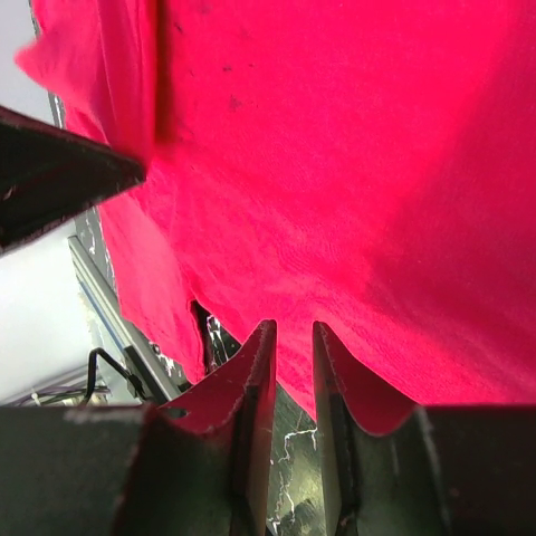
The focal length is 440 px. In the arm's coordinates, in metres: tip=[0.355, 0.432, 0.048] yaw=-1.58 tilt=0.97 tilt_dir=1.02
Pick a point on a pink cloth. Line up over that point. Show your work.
Pink cloth: at (417, 175)
Where the gripper would land: (356, 301)
Offset right in the image ≈ 0.024 m
Offset up in the image ≈ 0.052 m
Image right, in the arm's axes = (cos(yaw), sin(yaw)) = (cos(-1.58), sin(-1.58)) = (-0.009, -1.000)
Image up, in the arm's axes = (-sin(yaw), cos(yaw)) = (1.000, -0.009)
Move = offset right · image right + offset up · image up = 0.024 · (-0.009, -1.000) + 0.052 · (1.000, -0.009) = (0.052, -0.024) m
New position = tip + move = (0.355, 0.432) + (0.052, -0.024) = (0.407, 0.408) m
Distance to move = √(0.052² + (-0.024)²) = 0.057 m
Lined up before moving (within 0.02 m)? 0.057 ≥ 0.02, so no
